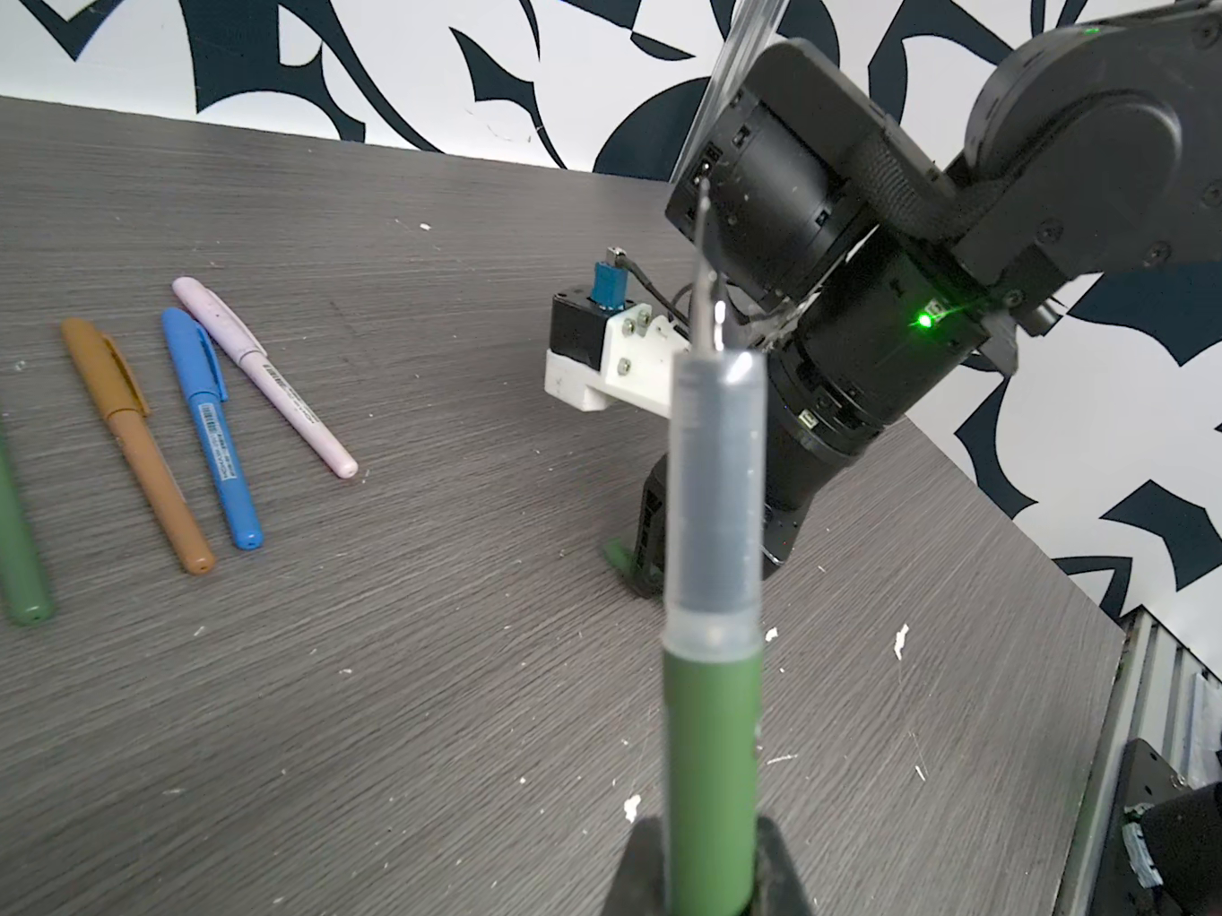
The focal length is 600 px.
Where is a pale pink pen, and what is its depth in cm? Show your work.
Position in the image: (214, 315)
Opposite edges: (181, 278), (353, 475)
Size in the image = √((353 − 181)² + (475 − 278)²) = 262 px
Actual size ≈ 14.1 cm
Distance from the camera = focal length × actual size / size in the image = 600 × 14.1 / 262 = 32.3 cm
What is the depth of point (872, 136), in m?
0.19
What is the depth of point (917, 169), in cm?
19.0
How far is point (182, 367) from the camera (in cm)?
28.8
